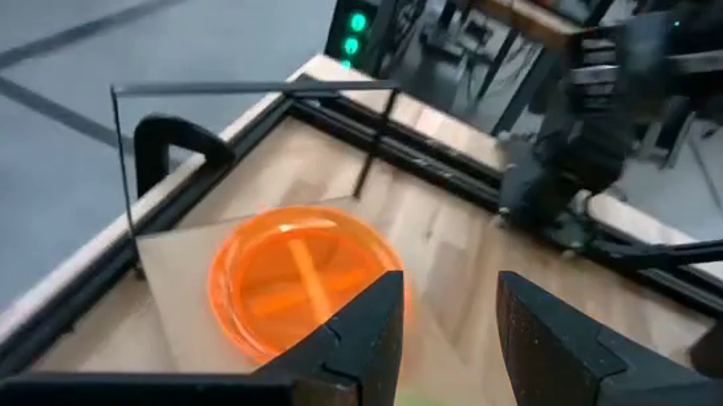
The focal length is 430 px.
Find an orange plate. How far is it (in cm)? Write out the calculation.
Position in the image: (303, 256)
Endpoints: (218, 319), (358, 220)
Size in pixels = √((358 - 218)² + (319 - 220)²) = 171 px
True size ≈ 15.1 cm
Depth = focal length × true size / size in pixels = 430 × 15.1 / 171 = 38.0 cm
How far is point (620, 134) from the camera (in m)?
0.502
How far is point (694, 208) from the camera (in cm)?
278.9
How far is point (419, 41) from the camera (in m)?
2.590
